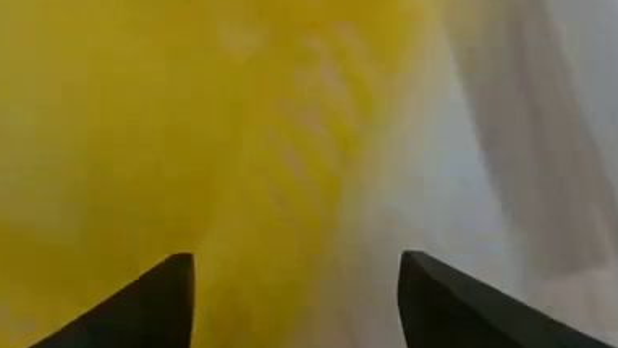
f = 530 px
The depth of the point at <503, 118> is 14.2 cm.
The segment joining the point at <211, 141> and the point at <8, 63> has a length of 5.8 cm.
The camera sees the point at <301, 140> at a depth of 13.7 cm.
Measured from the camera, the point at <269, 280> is 13.5 cm away.
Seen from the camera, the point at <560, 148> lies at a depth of 14.3 cm.
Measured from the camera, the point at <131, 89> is 13.4 cm away.
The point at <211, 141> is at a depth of 13.5 cm.
